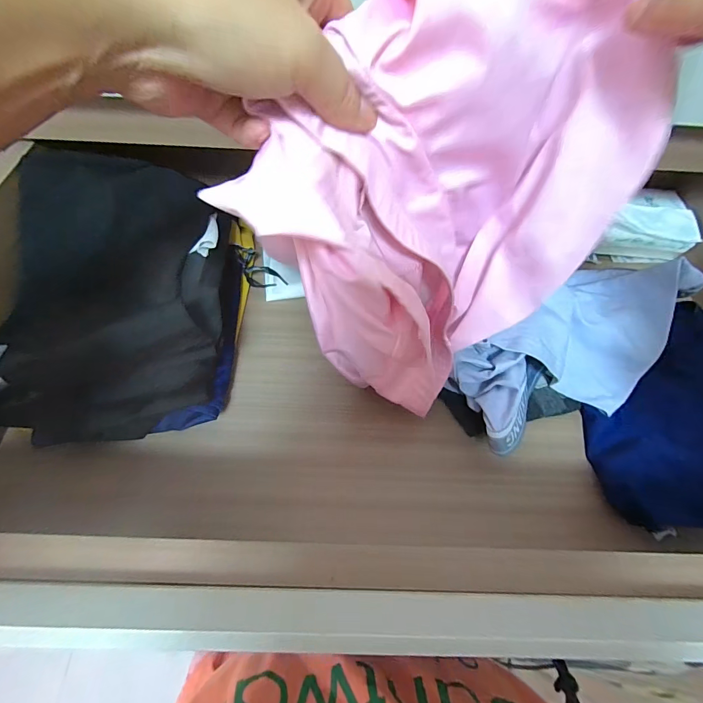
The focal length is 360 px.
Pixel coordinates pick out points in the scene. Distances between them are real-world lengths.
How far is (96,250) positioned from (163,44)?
246mm

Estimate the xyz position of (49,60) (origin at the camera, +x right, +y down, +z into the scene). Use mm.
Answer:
(-88, -85, 95)

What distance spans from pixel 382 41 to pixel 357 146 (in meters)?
0.04

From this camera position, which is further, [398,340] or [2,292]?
[2,292]

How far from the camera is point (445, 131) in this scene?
18.5 centimetres

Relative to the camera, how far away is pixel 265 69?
0.381ft

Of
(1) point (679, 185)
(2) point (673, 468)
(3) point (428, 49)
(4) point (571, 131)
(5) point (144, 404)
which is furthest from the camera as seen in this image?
(1) point (679, 185)

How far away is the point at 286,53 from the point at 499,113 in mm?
135

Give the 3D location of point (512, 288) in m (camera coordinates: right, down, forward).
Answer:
(0.122, -0.050, 0.275)

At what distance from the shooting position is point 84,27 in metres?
0.09

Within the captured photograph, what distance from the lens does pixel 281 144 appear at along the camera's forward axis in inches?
5.88

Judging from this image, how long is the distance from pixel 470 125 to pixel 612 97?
0.294ft

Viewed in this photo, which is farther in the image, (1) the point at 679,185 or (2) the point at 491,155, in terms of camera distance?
(1) the point at 679,185

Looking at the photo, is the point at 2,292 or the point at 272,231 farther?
the point at 2,292

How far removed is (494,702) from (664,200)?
1.783ft

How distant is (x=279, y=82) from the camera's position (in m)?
0.12

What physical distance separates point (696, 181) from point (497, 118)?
407 millimetres

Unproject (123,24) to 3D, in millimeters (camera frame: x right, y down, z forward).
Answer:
(-67, -96, 97)

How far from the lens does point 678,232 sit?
1.402ft

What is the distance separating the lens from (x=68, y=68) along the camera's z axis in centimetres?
10.0

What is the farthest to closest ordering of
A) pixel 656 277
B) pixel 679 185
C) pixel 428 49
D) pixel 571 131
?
pixel 679 185
pixel 656 277
pixel 571 131
pixel 428 49

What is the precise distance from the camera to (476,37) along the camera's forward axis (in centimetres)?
15.5

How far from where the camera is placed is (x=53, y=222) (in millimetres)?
290
